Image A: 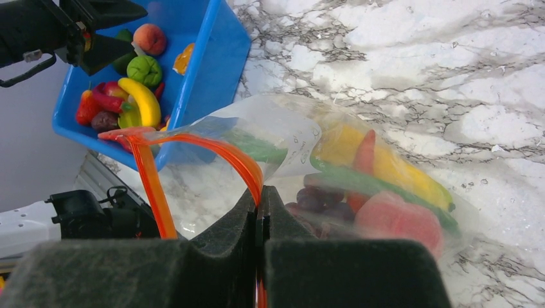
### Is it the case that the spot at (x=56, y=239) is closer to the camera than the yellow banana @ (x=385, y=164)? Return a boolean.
false

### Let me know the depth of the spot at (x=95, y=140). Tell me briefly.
Estimated at 469 mm.

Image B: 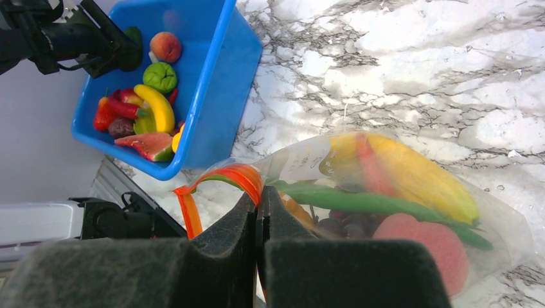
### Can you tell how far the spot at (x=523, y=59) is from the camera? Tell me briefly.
I'd say 296 mm.

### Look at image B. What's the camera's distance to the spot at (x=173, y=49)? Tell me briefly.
609 mm or so.

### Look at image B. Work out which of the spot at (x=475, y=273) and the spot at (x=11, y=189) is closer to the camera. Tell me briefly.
The spot at (x=475, y=273) sits closer.

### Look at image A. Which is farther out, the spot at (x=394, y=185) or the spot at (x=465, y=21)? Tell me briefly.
That's the spot at (x=465, y=21).

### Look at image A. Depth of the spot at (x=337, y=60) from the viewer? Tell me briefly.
It's roughly 406 mm from the lens.

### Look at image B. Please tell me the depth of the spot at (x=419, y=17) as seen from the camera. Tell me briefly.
About 365 mm.

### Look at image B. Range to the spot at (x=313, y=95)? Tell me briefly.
I'd estimate 429 mm.

